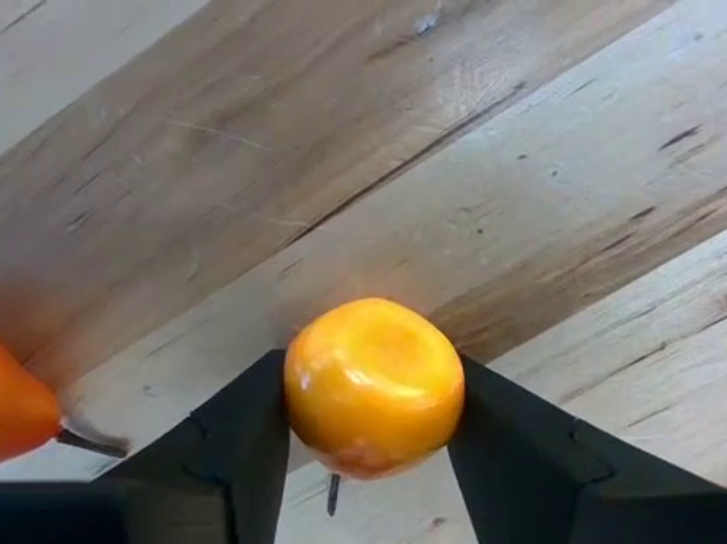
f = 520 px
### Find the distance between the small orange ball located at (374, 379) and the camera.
The camera is 0.086 metres from the small orange ball located at (374, 379).

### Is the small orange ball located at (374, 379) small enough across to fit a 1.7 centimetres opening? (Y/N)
N

